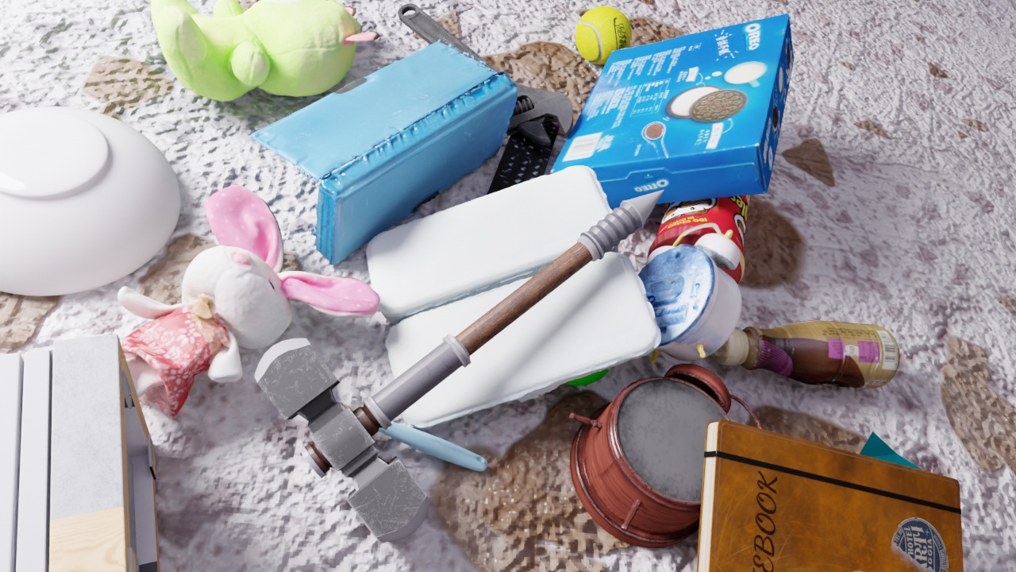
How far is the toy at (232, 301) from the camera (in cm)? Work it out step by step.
Edge pixels: (143, 403), (370, 287)
Real size ≈ 18.2 cm
Size in the image = √((370 − 143)² + (403 − 287)²) = 255 px
Focal length ≈ 730 px
Depth = focal length × real size ÷ size in the image = 730 × 18.2 ÷ 255 = 52.1 cm
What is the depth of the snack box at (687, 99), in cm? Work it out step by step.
Edge pixels: (557, 157), (776, 156)
Real size ≈ 22.0 cm
Size in the image = √((776 − 557)² + (157 − 156)²) = 219 px
Depth = focal length × real size ÷ size in the image = 730 × 22.0 ÷ 219 = 73.3 cm
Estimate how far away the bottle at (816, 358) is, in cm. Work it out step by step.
Edge pixels: (709, 356), (896, 370)
Real size ≈ 16.9 cm
Size in the image = √((896 − 709)² + (370 − 356)²) = 188 px
Depth = focal length × real size ÷ size in the image = 730 × 16.9 ÷ 188 = 65.6 cm
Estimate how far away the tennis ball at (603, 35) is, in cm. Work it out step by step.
Edge pixels: (601, 5), (601, 65)
Real size ≈ 7.1 cm
Size in the image = 65 − 5 = 60 px
Depth = focal length × real size ÷ size in the image = 730 × 7.1 ÷ 60 = 86.4 cm
